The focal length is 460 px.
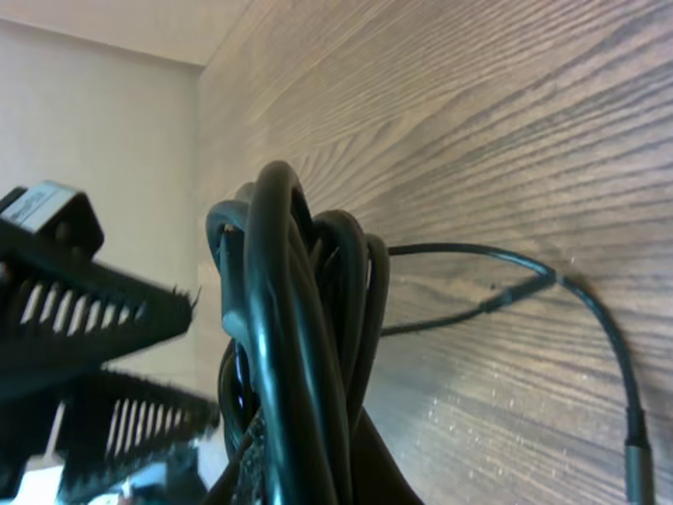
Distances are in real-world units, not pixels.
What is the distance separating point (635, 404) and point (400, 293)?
0.561 feet

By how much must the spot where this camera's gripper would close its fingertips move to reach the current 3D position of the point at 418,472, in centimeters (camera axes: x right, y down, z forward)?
(6.0, 12.2, 23.0)

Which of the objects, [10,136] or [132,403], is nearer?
[132,403]

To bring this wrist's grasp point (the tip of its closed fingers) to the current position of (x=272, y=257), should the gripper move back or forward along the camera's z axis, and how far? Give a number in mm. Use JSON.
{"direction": "back", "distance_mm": 20}

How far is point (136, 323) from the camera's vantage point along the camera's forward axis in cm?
14.5

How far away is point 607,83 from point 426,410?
8.86 inches

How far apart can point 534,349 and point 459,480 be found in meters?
0.108

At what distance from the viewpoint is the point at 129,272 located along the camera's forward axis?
869 millimetres

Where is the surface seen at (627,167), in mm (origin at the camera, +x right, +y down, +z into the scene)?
(129, -38, 203)

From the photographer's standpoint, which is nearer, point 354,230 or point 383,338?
point 354,230

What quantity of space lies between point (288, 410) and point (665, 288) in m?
0.189

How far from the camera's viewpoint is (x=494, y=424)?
0.266 metres

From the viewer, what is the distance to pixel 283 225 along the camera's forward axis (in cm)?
8.0

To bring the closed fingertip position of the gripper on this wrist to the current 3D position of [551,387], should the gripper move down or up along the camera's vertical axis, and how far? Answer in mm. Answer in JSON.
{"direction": "down", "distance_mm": 35}

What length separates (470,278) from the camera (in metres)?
0.283

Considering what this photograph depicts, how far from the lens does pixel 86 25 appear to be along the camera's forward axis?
0.738m

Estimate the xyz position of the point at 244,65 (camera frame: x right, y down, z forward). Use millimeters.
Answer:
(-136, -276, 666)

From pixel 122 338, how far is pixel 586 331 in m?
0.203

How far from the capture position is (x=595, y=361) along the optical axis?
216 millimetres

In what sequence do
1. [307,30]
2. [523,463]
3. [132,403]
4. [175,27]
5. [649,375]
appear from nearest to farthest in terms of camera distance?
[649,375] → [132,403] → [523,463] → [307,30] → [175,27]

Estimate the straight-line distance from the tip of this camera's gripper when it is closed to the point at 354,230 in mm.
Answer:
42

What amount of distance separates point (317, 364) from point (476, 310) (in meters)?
0.225

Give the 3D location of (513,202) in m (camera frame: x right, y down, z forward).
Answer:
(0.099, -0.028, 0.255)

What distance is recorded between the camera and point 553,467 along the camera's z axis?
0.234 m

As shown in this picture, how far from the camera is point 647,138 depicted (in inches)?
7.72

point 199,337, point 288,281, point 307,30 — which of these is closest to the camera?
point 288,281
